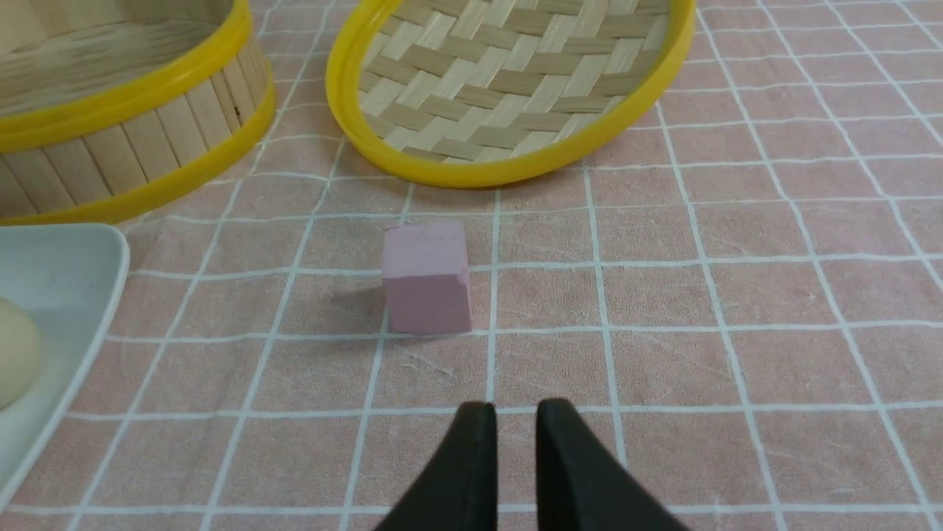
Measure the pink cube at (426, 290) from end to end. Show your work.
True size ≈ 4.6 cm
Edges: (423, 225), (429, 334)
Size in the image = √((429 − 423)² + (334 − 225)²) = 109 px
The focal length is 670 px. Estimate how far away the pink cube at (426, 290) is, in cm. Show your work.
Distance from the camera = focal length × true size ÷ size in the image = 670 × 4.6 ÷ 109 = 28.3 cm
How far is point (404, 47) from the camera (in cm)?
44.3
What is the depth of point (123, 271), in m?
0.294
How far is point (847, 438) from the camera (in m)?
0.237
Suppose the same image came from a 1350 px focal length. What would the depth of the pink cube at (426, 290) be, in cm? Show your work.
Distance from the camera = focal length × true size ÷ size in the image = 1350 × 4.6 ÷ 109 = 57.0 cm
